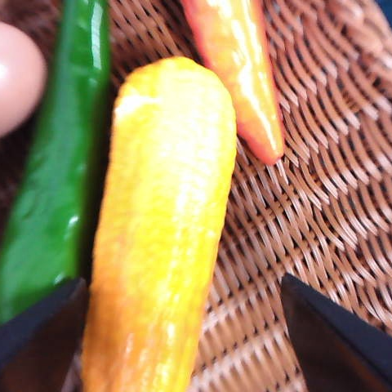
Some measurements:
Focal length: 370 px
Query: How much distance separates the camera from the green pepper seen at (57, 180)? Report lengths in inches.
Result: 5.1 inches
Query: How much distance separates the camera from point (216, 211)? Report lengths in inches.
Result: 5.0 inches
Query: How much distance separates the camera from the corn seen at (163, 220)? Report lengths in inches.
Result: 4.6 inches
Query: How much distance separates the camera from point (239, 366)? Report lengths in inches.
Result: 6.5 inches
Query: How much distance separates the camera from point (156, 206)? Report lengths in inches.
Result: 4.6 inches
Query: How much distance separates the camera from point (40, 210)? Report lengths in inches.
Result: 5.0 inches
